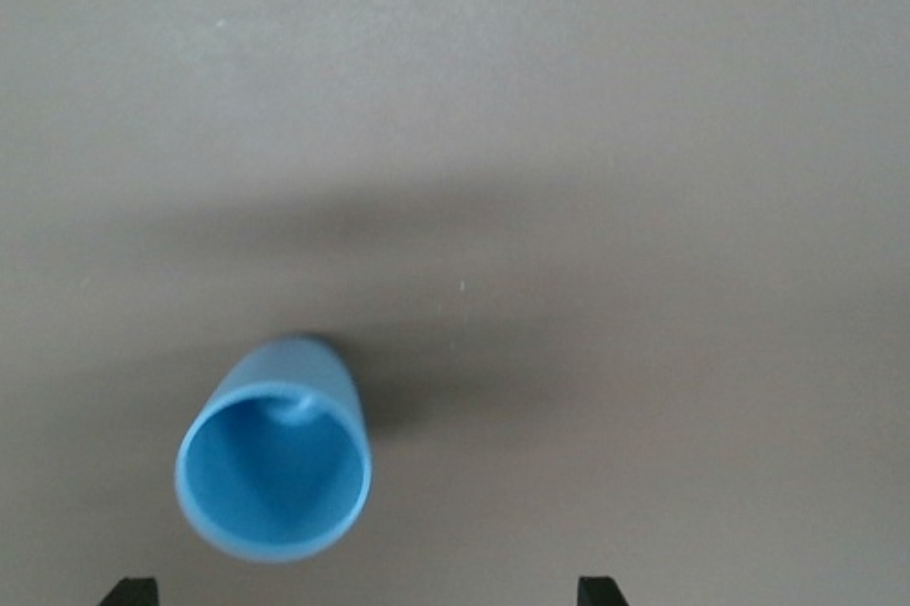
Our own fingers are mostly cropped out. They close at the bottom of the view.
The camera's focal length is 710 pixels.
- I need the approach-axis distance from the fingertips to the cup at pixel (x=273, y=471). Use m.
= 0.198
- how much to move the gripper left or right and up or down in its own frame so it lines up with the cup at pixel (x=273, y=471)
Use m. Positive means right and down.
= (-0.063, 0.031)
